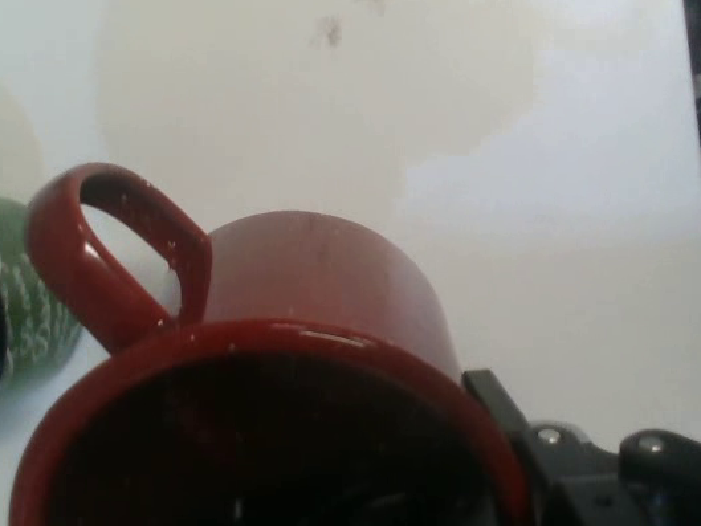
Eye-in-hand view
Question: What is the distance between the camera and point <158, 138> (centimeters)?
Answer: 31.0cm or so.

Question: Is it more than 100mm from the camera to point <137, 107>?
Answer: Yes

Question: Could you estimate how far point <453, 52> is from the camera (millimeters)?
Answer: Looks like 302mm.

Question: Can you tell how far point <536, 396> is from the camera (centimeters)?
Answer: Depth: 31.2cm.

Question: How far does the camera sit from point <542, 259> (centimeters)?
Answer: That's 30.7cm.

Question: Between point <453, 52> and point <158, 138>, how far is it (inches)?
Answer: The distance is about 4.6in.

